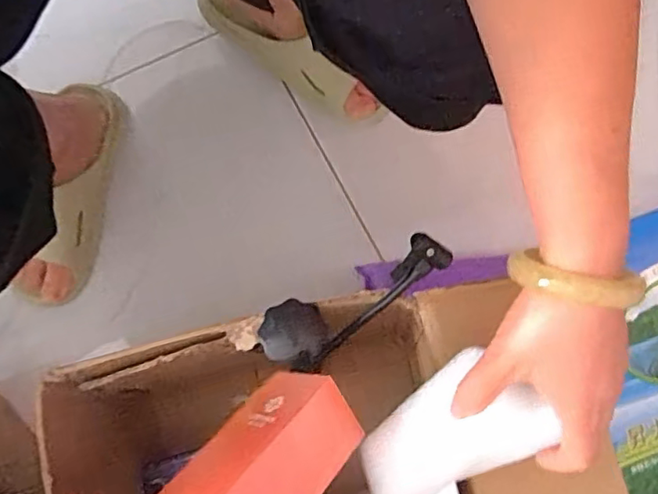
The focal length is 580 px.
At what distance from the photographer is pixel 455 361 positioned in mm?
330

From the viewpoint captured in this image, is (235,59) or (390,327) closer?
(390,327)

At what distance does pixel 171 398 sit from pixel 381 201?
0.30 meters

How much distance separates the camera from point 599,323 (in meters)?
0.27

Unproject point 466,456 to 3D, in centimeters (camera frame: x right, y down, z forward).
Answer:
(8.2, 12.5, 32.7)

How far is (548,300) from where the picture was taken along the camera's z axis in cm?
27.3

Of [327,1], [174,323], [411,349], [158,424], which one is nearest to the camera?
[327,1]

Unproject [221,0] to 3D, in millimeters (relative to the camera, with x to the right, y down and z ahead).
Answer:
(-112, -265, 671)

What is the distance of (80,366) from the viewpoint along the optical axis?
1.507 ft

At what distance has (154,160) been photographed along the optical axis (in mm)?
699

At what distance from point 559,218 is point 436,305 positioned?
0.538 ft

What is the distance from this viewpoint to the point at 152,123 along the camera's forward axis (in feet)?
2.31

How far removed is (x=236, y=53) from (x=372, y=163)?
0.686 ft

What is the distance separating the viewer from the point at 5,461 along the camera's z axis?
54.0cm

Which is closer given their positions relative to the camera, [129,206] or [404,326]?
[404,326]

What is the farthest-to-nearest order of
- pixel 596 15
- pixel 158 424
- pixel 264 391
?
pixel 158 424, pixel 264 391, pixel 596 15

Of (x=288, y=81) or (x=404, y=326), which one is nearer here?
(x=404, y=326)

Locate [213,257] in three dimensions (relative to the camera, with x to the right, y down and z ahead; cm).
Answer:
(-12.8, 1.4, 68.3)

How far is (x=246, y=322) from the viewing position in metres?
0.44

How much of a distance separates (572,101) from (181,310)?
0.50m

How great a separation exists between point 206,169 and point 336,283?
0.20 m

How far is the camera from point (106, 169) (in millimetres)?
683

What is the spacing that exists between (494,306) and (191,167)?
0.43 m
